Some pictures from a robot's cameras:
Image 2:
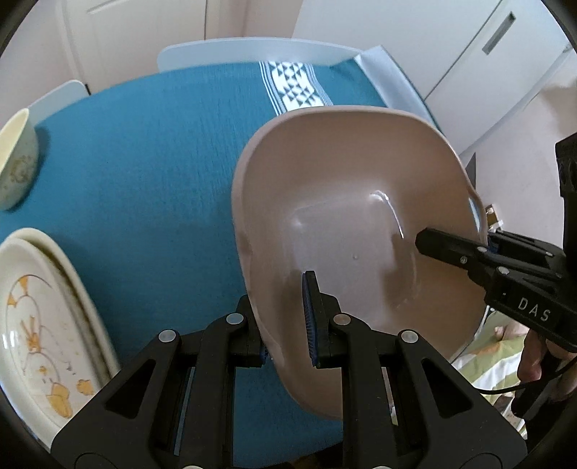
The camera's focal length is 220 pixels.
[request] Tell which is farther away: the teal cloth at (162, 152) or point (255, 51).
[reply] Point (255, 51)
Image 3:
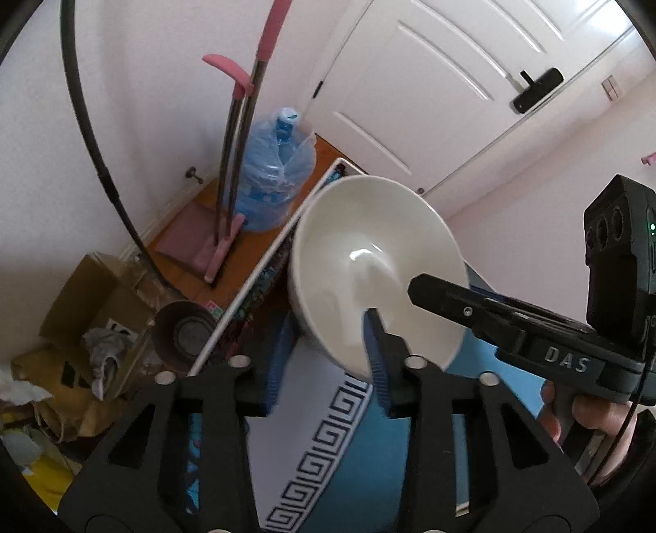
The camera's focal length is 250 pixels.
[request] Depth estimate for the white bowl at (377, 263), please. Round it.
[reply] 15 centimeters
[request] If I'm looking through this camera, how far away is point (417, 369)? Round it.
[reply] 7 centimeters
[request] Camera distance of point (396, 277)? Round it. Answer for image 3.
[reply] 15 centimeters
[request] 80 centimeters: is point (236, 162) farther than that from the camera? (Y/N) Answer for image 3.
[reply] N
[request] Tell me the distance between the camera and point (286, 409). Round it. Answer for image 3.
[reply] 10 centimeters
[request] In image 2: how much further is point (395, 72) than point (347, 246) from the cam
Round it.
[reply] 4 centimeters
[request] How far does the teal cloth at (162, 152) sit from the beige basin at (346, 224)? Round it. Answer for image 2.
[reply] 14 centimeters
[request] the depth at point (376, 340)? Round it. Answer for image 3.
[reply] 9 centimeters
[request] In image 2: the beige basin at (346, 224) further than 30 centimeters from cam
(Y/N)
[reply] N
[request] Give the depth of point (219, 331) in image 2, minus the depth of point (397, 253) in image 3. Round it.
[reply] -9 centimeters
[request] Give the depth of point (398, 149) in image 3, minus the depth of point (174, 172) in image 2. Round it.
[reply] 89 centimeters
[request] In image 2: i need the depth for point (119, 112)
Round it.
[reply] 14 centimeters
